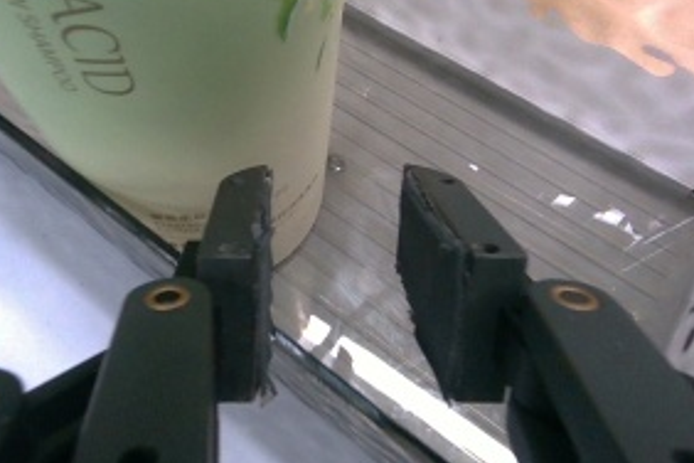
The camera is 18.5 centimetres above the table.
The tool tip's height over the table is 8.2 centimetres.
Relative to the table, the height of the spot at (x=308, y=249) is 0.0 centimetres.
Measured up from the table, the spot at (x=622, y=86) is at 3.0 centimetres.
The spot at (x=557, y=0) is 5.0 centimetres above the table.
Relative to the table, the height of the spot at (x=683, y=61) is 5.0 centimetres.
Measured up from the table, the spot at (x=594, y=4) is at 5.5 centimetres.
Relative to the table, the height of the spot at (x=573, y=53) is 3.3 centimetres.
